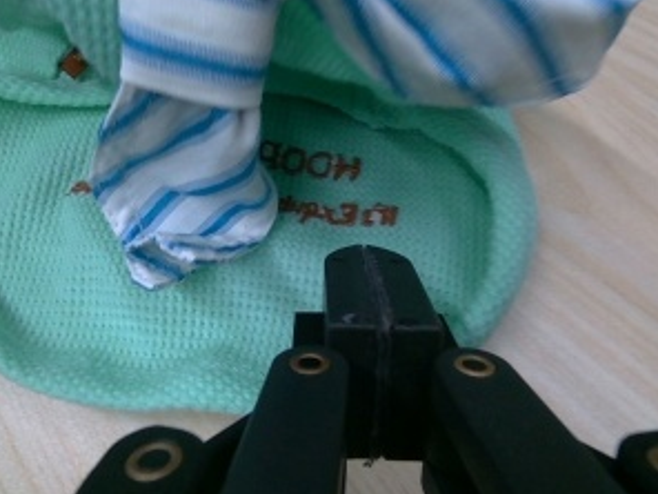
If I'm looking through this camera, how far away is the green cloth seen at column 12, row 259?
Around 5.4 inches.
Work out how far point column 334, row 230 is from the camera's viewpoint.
Around 5.4 inches.
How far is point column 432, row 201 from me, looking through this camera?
Around 5.4 inches.
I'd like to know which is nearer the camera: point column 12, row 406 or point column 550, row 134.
Point column 12, row 406.
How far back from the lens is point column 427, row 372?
Around 2.8 inches.
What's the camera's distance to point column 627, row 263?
Around 5.2 inches.
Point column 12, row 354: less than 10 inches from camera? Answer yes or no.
Yes.
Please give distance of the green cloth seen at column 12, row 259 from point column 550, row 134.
Around 6.5 inches.
